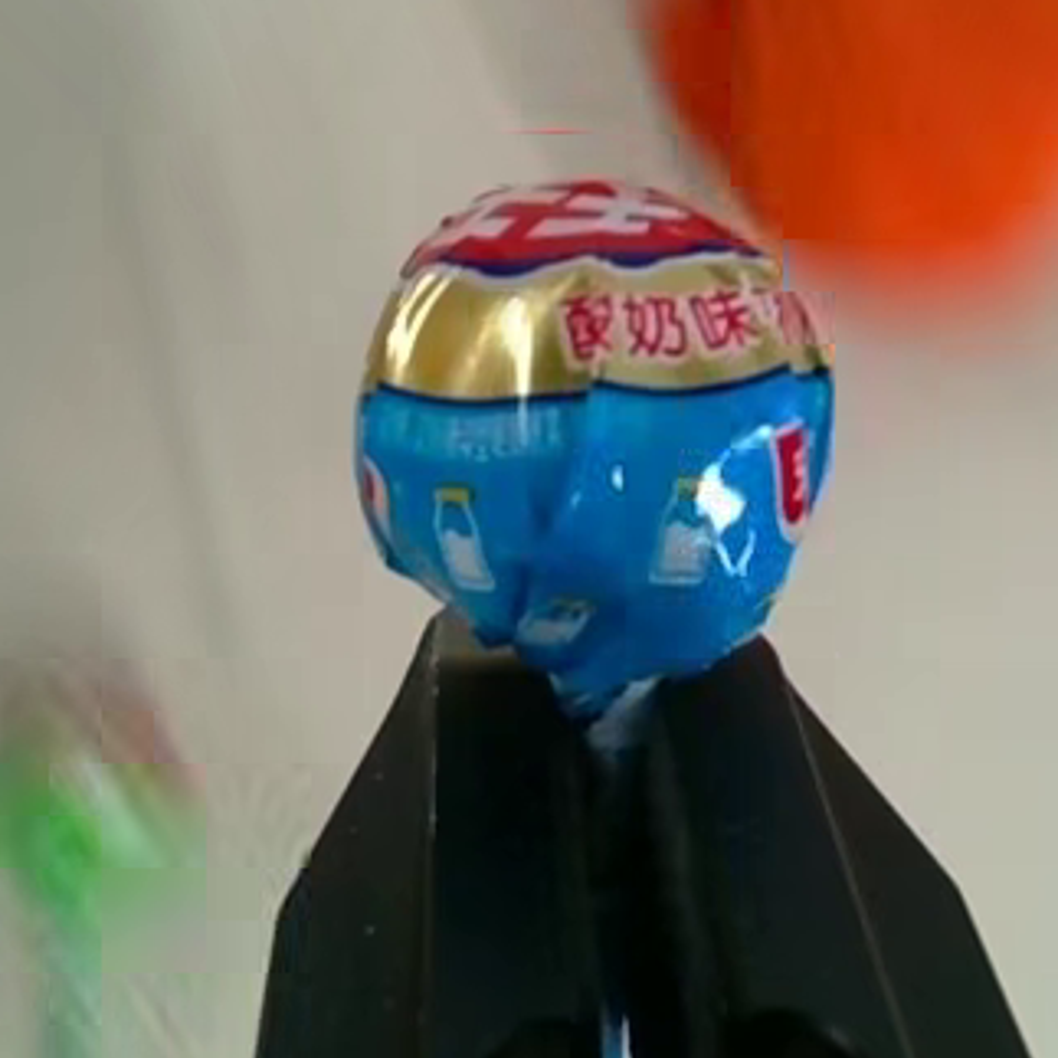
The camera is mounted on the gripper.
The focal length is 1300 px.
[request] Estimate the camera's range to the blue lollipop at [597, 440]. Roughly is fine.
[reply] Approx. 0.07m.
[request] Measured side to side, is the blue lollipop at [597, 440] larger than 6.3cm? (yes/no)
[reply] No.
